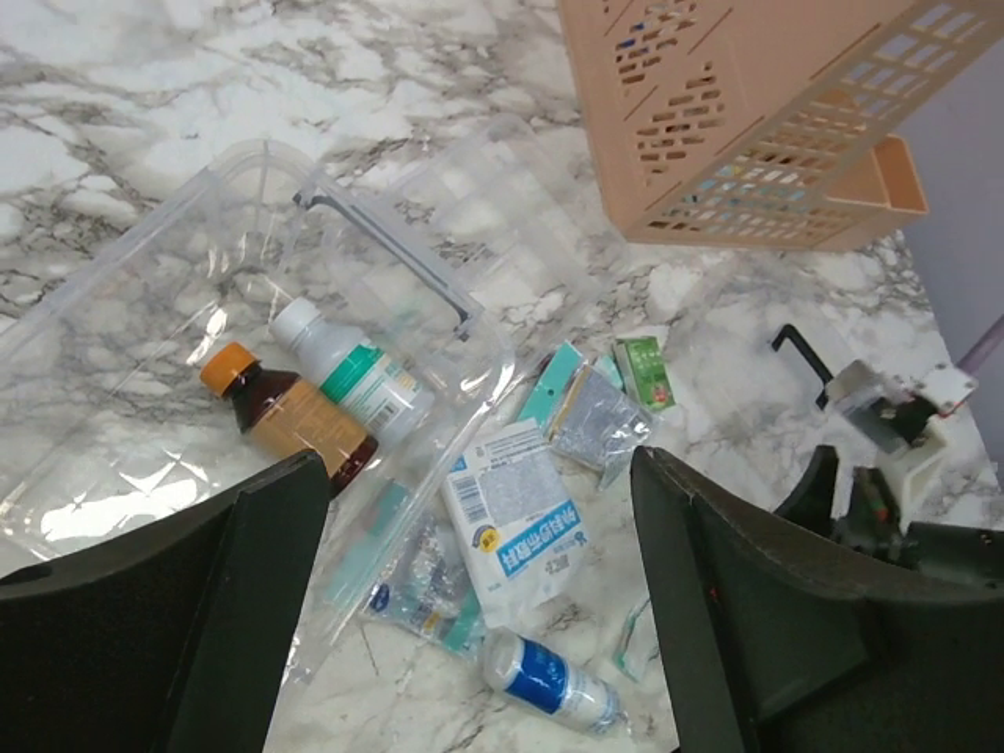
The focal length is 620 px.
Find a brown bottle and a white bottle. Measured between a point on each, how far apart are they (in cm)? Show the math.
Brown bottle: pixel (287, 416), depth ~ 32.4 cm
White bottle: pixel (353, 372), depth ~ 34.5 cm
Difference in the image plane ~ 3.8 cm
Depth difference = 34.5 - 32.4 = 2.1 cm
Distance = sqrt(difference in the image plane**2 + depth difference**2) = sqrt(3.8**2 + 2.1**2) = 4.3 cm
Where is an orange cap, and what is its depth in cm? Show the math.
Pixel: (225, 367)
Edges: (207, 386), (246, 349)
Size in the image = sqrt((246 - 207)**2 + (386 - 349)**2) = 54 px
Physical size ~ 2.8 cm
Depth = focal length * physical size / size in the image = 620 * 2.8 / 54 = 32.1 cm
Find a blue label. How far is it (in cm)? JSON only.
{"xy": [542, 675], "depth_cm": 36.3}
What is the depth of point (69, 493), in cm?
31.2
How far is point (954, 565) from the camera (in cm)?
29.7
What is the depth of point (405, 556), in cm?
37.2
